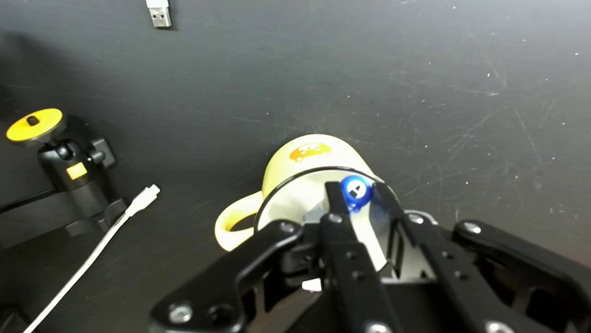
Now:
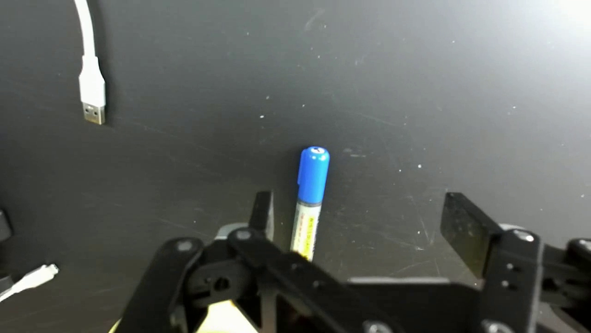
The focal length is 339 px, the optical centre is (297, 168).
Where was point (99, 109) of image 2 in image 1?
[164, 11]
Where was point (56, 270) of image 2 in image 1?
[157, 189]
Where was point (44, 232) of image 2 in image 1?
[141, 153]
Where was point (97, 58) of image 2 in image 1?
out of view
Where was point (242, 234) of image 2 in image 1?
on the gripper
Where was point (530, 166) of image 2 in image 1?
out of view
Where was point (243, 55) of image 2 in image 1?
out of view
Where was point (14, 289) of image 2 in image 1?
[127, 214]
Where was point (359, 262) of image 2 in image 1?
[434, 125]
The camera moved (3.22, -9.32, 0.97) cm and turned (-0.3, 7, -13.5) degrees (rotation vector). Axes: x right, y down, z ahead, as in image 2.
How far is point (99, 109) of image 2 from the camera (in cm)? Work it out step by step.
Match in image 1: (164, 11)
Lens distortion: small
Without the rotation = (164, 11) rotated by (0.3, -7, 13.5) degrees = (157, -32)
Shift in y = -32 - 109 = -141 px
Pixels from centre = -32 - 168 = -200 px
Depth = (focal length · move down - pixels from centre · move ahead) / shift = (339 · (-9.32) - (-200) · 0.97) / (-141) = (-3159.48 - (-194)) / (-141) = -2965.48 / (-141) = 21.0 cm
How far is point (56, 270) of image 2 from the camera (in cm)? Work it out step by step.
Match in image 1: (157, 189)
Lens distortion: small
Without the rotation = (157, 189) rotated by (0.3, -7, 13.5) degrees = (105, 148)
Shift in y = 148 - 270 = -122 px
Pixels from centre = 148 - 168 = -20 px
Depth = (focal length · move down - pixels from centre · move ahead) / shift = (339 · (-9.32) - (-20) · 0.97) / (-122) = (-3159.48 - (-19.4)) / (-122) = -3140.08 / (-122) = 25.7 cm
